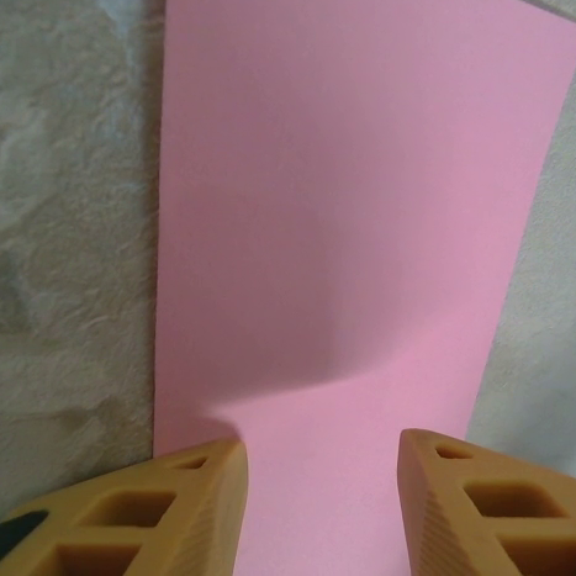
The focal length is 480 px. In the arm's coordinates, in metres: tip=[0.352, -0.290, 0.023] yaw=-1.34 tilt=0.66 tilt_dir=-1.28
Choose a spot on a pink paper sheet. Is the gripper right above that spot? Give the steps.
Pink paper sheet: pixel (358, 131)
Going straight down, the gripper lands at: (290, 429)
Gap right in the picture: about 0.014 m
Gap up in the picture: about 0.058 m
Picture right, in the arm's axes = (cos(yaw), sin(yaw)) = (cos(-1.34), sin(-1.34)) = (0.229, -0.973)
Picture up, in the arm's axes = (-sin(yaw), cos(yaw)) = (0.973, 0.229)
Move = gap right * picture right + gap up * picture up = 0.014 * (0.229, -0.973) + 0.058 * (0.973, 0.229) = (0.060, 0.000) m
Target = tip + move = (0.352, -0.290) + (0.060, 0.000) = (0.412, -0.290) m
Distance to move = sqrt(0.060^2 + 0.000^2) = 0.060 m
Lined up (within 0.02 m)? 0.060 >= 0.02, so no
